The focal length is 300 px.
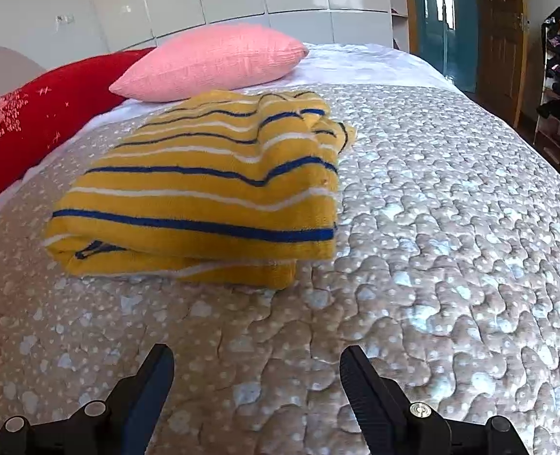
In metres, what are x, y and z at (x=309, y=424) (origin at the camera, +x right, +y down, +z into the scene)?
(0.014, 0.082, 0.106)

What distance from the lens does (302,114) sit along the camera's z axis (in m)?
0.195

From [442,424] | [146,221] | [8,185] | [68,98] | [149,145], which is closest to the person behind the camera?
[442,424]

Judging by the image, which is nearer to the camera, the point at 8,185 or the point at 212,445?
the point at 212,445

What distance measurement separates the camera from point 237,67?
0.528 meters

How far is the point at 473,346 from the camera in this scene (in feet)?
0.394

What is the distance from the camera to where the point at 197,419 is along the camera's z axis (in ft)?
0.360

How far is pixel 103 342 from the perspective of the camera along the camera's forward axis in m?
0.143

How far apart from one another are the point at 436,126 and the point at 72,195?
395 millimetres

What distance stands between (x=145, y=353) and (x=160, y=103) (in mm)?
648

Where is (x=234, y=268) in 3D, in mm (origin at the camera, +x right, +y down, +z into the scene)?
(-24, 21, 157)

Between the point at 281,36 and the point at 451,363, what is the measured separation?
1.929 ft

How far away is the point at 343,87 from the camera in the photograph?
19.78 inches

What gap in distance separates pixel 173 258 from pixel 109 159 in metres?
0.109

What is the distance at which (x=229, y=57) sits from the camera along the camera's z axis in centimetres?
51.1

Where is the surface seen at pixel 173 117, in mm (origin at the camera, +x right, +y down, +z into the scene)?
(-98, -108, 259)

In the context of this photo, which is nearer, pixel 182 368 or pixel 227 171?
pixel 182 368

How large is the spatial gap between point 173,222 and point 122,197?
49mm

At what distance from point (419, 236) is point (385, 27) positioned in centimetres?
215.4

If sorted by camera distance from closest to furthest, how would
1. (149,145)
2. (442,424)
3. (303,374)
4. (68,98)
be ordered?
(442,424), (303,374), (149,145), (68,98)

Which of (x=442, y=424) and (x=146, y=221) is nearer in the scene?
(x=442, y=424)

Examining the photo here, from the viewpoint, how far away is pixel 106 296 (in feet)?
0.562

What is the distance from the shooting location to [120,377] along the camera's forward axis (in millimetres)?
126
